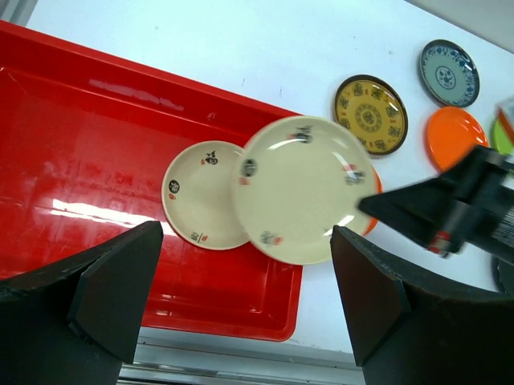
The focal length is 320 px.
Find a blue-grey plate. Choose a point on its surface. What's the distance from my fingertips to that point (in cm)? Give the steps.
Where the fingertips would meet: pixel (244, 230), depth ≈ 14.9 cm
Blue-grey plate: pixel (448, 71), depth ≈ 63.9 cm
Ahead = object depth − fingertip depth = 63.9 − 14.9 = 49.0 cm
Right of the fingertips ≈ 39.8 cm
Down from the fingertips ≈ -27.0 cm
Straight-line distance = √(ahead² + right² + down²) = √(49.0² + 39.8² + (-27.0)²) = 68.7 cm
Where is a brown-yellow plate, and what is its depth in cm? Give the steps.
Pixel: (368, 107)
Edge pixels: (342, 83), (402, 141)
Size in the image = √((402 − 342)² + (141 − 83)²) = 83 px
True size ≈ 14.7 cm
Distance = focal length × true size / size in the image = 320 × 14.7 / 83 = 56.7 cm
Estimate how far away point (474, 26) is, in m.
0.678
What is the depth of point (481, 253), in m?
0.574
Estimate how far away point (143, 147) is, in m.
0.426
